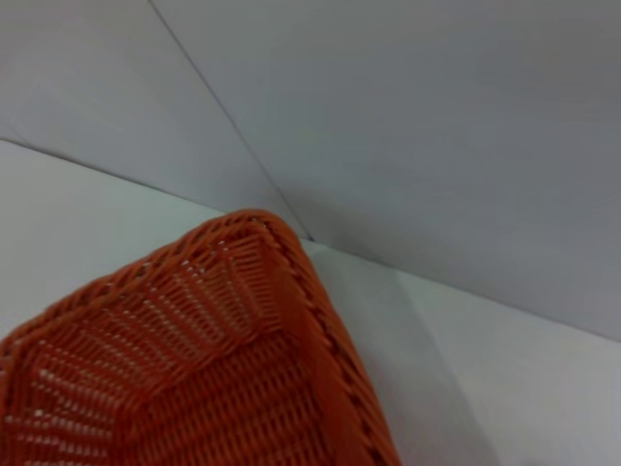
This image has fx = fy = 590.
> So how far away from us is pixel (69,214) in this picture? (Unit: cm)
56.7 cm
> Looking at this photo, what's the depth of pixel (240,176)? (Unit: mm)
398 mm
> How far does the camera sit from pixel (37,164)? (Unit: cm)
63.1 cm
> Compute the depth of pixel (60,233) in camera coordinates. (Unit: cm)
55.6 cm
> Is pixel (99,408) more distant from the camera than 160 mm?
Yes
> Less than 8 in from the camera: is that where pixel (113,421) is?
No
